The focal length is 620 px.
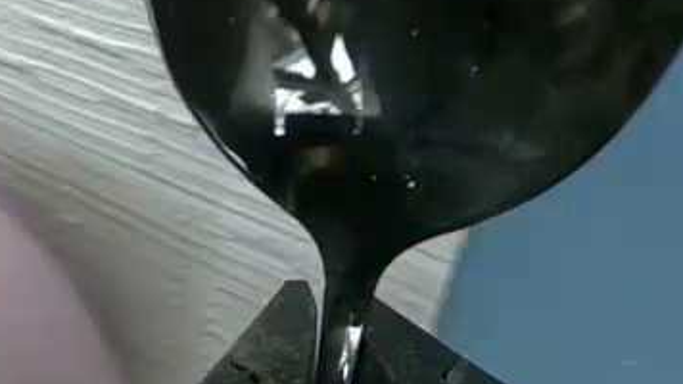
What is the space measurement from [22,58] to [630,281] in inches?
5.74

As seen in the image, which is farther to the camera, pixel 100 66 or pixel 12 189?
pixel 12 189

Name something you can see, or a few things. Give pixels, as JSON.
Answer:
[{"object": "spoon", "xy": [334, 62]}]

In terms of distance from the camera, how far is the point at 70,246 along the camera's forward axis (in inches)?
6.42

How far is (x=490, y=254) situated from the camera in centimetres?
11.7

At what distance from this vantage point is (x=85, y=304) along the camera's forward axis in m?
0.17

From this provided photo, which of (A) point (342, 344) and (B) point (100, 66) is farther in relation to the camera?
(B) point (100, 66)

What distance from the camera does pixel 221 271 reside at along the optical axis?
14.5 cm

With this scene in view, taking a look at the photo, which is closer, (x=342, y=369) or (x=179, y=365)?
(x=342, y=369)

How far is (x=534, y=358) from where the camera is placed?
0.380ft

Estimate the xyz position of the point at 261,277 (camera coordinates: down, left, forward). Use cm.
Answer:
(2.0, 1.9, 14.1)

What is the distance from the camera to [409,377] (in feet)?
0.23

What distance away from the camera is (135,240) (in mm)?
153

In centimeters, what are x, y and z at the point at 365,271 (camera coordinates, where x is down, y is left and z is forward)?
(1.2, -0.3, 9.1)

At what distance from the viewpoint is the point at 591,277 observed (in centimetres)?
10.8

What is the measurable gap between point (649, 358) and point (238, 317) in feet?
0.28

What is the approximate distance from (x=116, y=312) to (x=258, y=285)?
0.05m

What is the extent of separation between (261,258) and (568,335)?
0.06 meters
